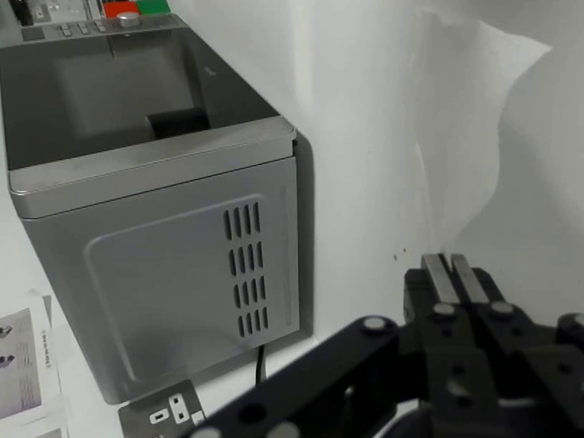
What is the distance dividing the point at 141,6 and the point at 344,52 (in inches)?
23.71

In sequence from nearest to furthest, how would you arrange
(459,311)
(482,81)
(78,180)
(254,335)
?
(459,311)
(482,81)
(78,180)
(254,335)

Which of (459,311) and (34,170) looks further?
(34,170)

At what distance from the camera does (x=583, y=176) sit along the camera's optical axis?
0.712ft

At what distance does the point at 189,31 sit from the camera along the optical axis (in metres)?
0.72

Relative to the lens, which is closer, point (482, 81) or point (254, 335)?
point (482, 81)

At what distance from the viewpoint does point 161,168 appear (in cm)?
43.4

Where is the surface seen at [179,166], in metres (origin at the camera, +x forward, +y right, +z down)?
(0.440, -0.096, -0.046)

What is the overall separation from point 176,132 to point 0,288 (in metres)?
0.47

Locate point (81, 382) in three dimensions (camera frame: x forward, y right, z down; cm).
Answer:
(63.2, -25.6, 20.2)

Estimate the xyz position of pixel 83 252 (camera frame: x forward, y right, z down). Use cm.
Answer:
(44.4, -17.6, 2.9)

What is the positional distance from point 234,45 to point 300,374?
22.51 inches

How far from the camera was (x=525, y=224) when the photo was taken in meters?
0.26

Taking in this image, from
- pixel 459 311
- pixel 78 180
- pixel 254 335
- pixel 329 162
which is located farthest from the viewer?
pixel 254 335

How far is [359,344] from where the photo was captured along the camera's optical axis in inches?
4.38

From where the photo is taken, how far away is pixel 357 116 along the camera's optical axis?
1.289 ft

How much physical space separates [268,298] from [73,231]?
0.743 ft

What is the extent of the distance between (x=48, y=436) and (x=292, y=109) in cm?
45.2

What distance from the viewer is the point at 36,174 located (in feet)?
1.36

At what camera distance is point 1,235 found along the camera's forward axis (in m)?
0.87

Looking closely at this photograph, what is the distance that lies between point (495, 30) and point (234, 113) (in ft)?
1.01

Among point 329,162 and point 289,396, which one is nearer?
point 289,396

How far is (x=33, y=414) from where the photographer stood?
60.0 cm
